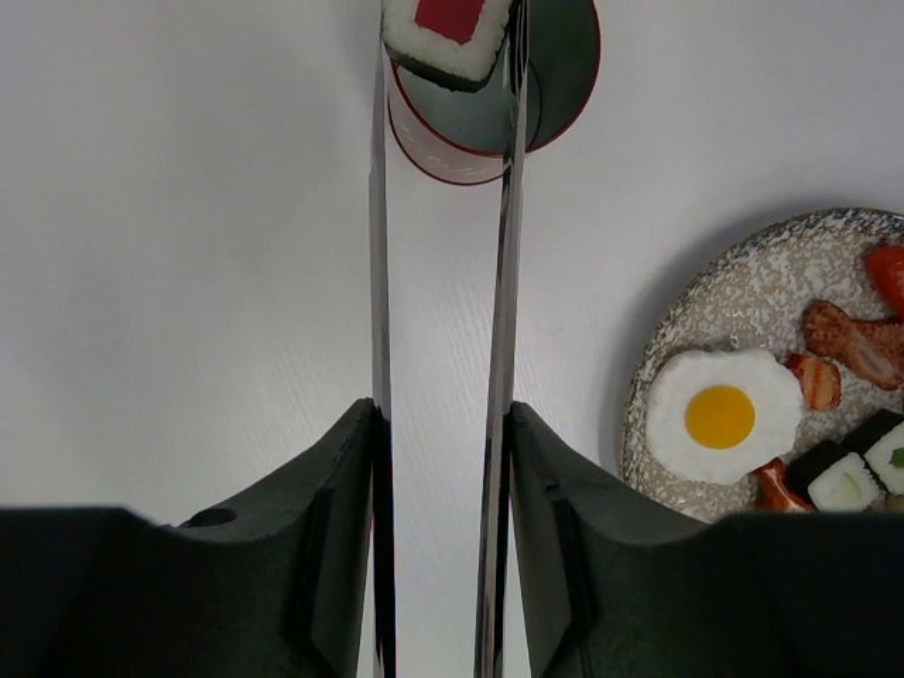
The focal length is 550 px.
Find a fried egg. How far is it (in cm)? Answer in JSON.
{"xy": [723, 410], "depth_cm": 32.4}
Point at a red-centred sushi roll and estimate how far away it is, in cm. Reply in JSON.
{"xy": [447, 41], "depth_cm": 18.1}
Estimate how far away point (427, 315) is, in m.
0.32
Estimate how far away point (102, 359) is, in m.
0.31
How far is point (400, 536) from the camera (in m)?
0.34
